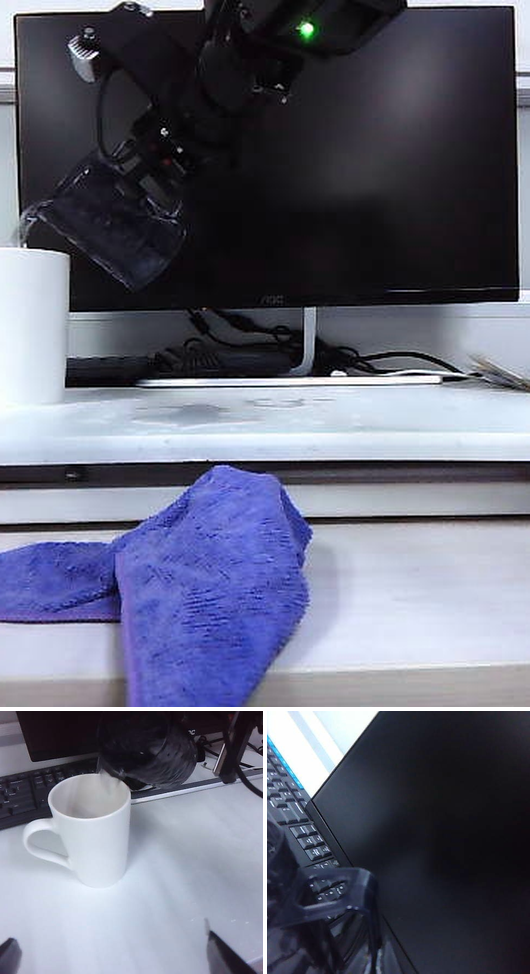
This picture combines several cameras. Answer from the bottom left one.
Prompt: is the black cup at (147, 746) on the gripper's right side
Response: Yep.

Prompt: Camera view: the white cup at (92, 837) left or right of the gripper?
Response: Confirmed: left.

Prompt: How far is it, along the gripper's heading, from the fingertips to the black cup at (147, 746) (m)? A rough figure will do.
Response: About 0.17 metres, forward only.

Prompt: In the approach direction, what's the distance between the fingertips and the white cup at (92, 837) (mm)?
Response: 158 millimetres.

